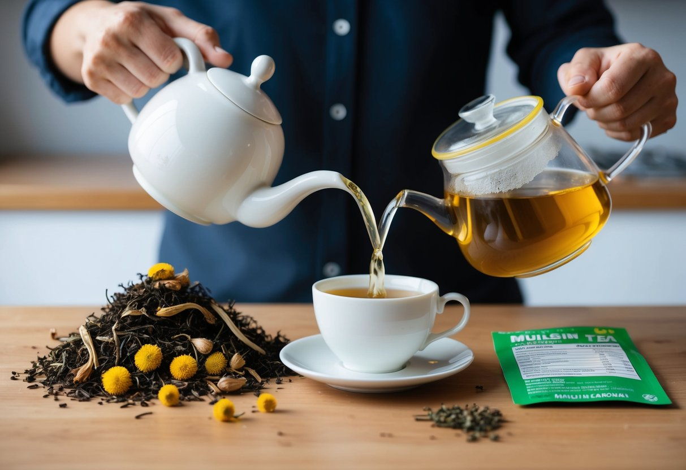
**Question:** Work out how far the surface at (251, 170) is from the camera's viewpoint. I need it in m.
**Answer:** Close to 0.810m.

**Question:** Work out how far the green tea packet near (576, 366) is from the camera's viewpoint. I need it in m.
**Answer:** Close to 0.842m.

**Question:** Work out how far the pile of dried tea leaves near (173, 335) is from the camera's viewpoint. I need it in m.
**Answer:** Close to 0.835m.

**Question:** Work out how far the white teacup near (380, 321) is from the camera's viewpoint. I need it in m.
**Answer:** Close to 0.797m.

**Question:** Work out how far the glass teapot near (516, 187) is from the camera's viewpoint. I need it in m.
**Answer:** Close to 0.801m.

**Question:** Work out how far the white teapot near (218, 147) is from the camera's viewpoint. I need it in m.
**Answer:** Close to 0.791m.

